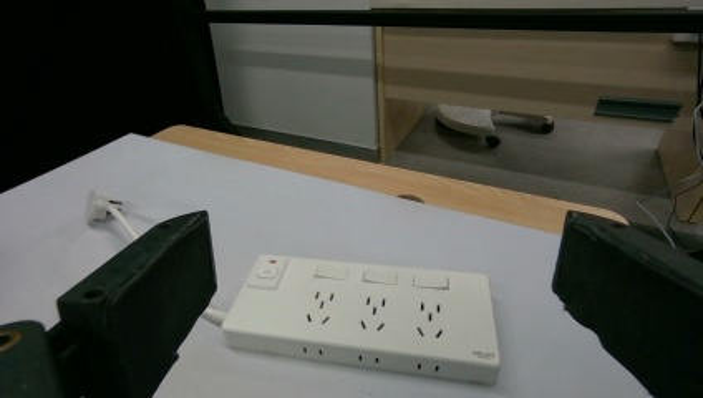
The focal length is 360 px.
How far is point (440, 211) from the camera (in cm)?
42.5
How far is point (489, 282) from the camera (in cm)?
33.5
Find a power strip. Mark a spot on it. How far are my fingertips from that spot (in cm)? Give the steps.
Where the fingertips would meet: at (379, 219), depth ≈ 11.2 cm
Power strip: at (370, 315), depth ≈ 28.6 cm
Ahead = object depth − fingertip depth = 28.6 − 11.2 = 17.4 cm
Right of the fingertips ≈ 0.7 cm
Down from the fingertips ≈ 8.6 cm
Distance = √(ahead² + right² + down²) = √(17.4² + 0.7² + 8.6²) = 19.4 cm
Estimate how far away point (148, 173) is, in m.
0.558
